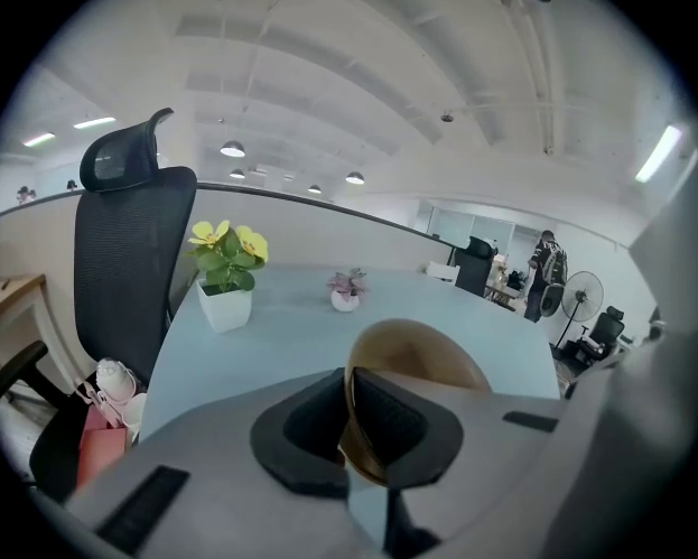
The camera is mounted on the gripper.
- camera-to-surface at (x=235, y=280) distance: 192 mm.
- camera-to-surface at (x=294, y=166) distance: 4538 mm.
- camera-to-surface at (x=449, y=223) distance: 4130 mm.
- camera-to-surface at (x=345, y=133) distance: 3300 mm.
- camera-to-surface at (x=419, y=292) distance: 615 mm.
- camera-to-surface at (x=430, y=316) distance: 425 mm.
